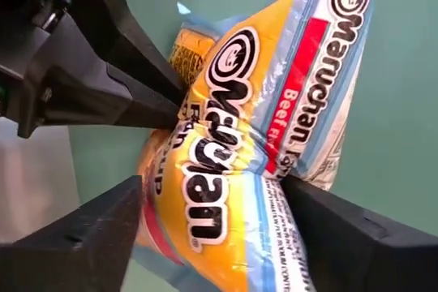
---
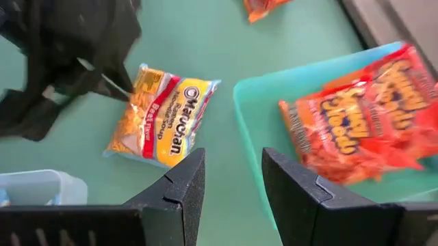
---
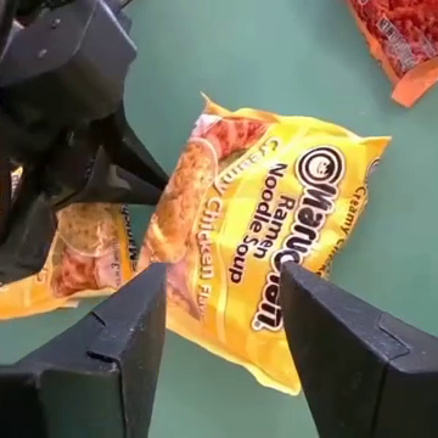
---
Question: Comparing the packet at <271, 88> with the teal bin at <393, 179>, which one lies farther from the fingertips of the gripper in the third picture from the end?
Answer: the teal bin

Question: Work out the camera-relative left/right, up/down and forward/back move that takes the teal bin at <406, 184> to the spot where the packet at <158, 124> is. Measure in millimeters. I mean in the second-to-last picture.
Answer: 345 mm left, then 87 mm up, then 23 mm back

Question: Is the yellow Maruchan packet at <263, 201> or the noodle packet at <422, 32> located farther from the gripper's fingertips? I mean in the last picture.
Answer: the noodle packet

